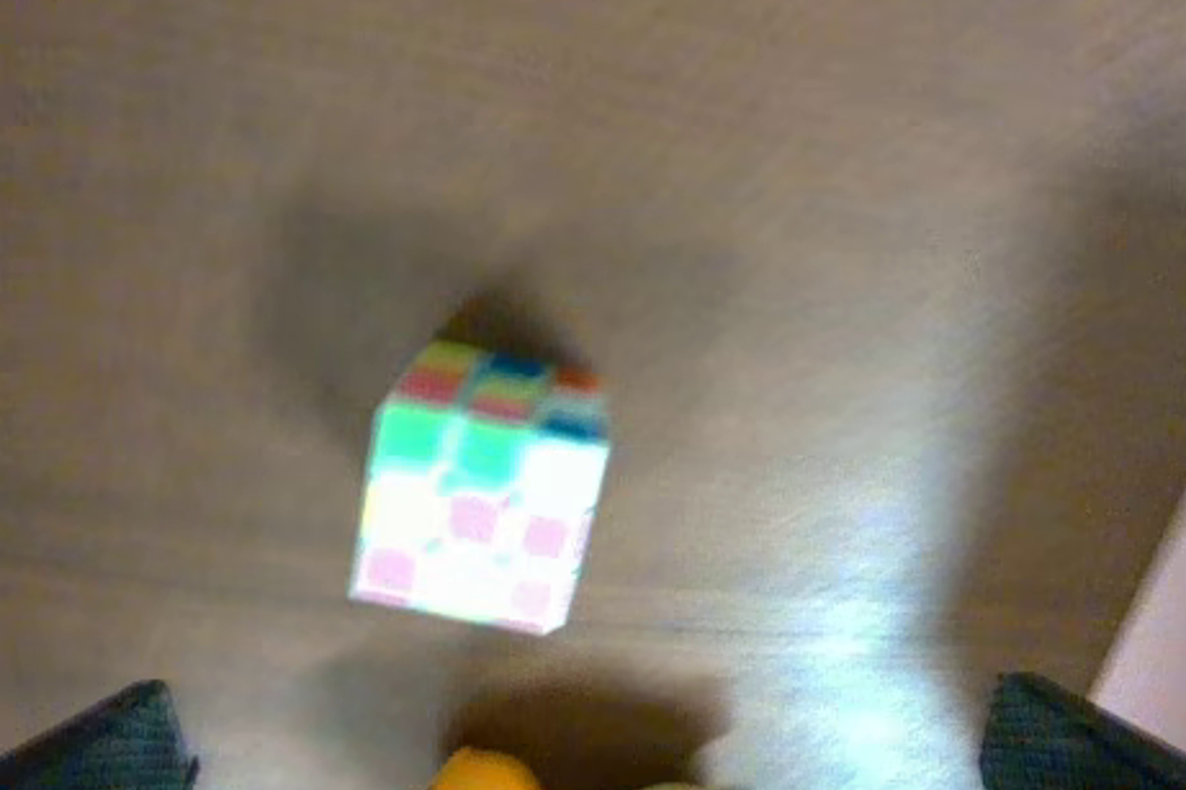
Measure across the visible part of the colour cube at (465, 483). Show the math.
True size ≈ 5.8 cm
Opposite edges: (368, 464), (593, 509)
Size in the image = √((593 − 368)² + (509 − 464)²) = 229 px
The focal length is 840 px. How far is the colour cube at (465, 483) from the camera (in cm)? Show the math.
Distance = focal length × true size ÷ size in the image = 840 × 5.8 ÷ 229 = 21.3 cm
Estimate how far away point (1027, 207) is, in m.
0.245
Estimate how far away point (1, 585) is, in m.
0.288
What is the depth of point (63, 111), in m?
0.237
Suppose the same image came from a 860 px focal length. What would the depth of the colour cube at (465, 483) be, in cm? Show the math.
Distance = focal length × true size ÷ size in the image = 860 × 5.8 ÷ 229 = 21.8 cm
